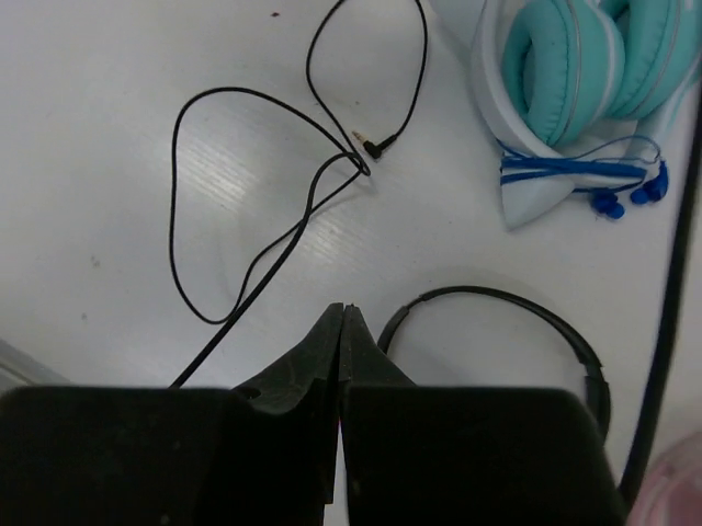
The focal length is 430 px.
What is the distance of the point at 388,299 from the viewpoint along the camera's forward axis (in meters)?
0.31

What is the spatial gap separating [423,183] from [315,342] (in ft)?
0.73

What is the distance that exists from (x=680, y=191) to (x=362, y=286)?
0.24 meters

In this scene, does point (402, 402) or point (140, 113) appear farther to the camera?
point (140, 113)

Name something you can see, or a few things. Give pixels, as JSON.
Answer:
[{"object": "cable", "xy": [172, 219]}, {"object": "bundled blue cord", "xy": [592, 169]}]

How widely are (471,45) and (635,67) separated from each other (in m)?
0.10

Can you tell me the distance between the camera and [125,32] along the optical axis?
0.32 metres

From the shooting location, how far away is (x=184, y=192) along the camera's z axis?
0.31m

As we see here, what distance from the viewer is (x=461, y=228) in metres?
0.31

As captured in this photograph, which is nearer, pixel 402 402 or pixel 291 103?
pixel 402 402

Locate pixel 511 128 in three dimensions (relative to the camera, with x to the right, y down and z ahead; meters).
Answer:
(0.093, -0.081, 0.265)

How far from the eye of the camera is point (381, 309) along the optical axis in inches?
12.06

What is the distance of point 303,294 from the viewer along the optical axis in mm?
307

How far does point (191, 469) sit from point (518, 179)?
0.911 ft

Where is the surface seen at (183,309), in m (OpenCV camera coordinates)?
(-0.127, 0.036, 0.308)

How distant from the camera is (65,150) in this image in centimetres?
31.3

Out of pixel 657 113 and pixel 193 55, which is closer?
pixel 657 113

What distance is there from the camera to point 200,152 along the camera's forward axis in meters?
0.31
